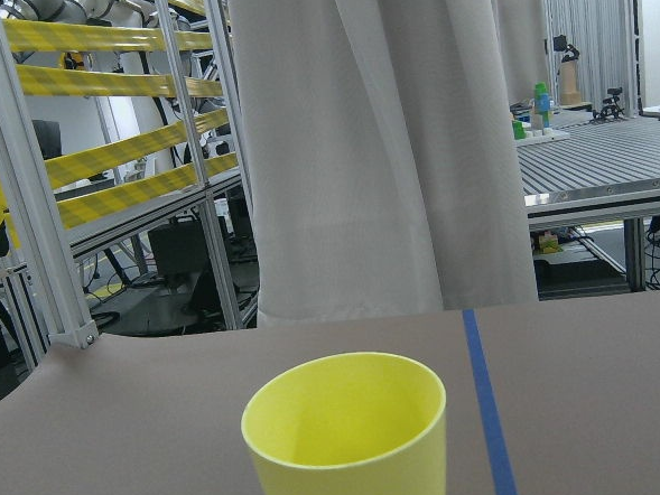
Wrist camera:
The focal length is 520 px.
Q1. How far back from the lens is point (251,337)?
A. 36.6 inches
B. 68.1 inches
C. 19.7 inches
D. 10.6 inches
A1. C

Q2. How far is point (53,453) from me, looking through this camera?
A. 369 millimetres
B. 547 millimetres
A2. A

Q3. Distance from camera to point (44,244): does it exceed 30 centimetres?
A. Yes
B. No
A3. A

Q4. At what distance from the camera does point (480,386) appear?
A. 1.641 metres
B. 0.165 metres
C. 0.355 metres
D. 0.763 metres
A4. C

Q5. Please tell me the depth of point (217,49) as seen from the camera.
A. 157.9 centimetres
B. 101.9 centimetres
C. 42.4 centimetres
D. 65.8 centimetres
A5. B

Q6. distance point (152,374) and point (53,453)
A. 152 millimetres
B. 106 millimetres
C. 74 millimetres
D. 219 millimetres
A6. B

